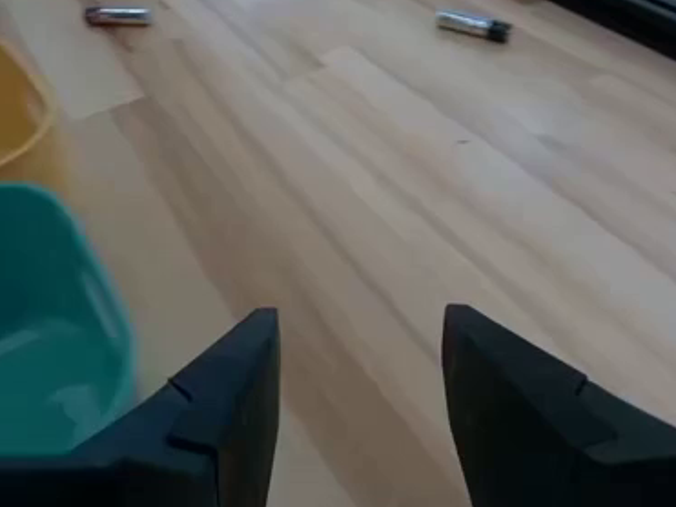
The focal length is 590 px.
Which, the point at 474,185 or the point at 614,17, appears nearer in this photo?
the point at 474,185

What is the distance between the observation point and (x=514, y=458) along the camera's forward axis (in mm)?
78

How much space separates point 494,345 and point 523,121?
227 mm

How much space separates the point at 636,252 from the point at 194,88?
22.7 centimetres

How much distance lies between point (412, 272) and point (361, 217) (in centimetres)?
3.5

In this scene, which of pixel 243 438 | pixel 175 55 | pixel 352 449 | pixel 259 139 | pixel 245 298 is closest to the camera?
pixel 243 438

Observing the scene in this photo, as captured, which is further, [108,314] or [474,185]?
[474,185]

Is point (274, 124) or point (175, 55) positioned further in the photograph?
point (175, 55)

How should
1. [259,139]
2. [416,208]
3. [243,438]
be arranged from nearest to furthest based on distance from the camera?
[243,438], [416,208], [259,139]

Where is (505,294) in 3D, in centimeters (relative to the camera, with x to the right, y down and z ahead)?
(6.0, 1.5, 22.3)

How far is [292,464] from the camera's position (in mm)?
180

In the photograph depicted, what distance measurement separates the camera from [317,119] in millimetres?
296

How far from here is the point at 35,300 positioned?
20.0 centimetres

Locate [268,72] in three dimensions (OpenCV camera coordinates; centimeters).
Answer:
(-3.9, -10.1, 32.6)

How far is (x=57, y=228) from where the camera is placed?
0.168 m

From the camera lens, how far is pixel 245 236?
242 millimetres

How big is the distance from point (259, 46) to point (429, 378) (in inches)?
9.10

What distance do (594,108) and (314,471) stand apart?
0.740 ft

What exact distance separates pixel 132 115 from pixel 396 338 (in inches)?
7.31

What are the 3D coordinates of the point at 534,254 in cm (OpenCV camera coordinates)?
(7.5, 0.0, 23.6)

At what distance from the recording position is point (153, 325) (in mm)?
213

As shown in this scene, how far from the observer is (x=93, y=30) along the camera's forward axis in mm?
363

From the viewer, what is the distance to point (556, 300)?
221 mm
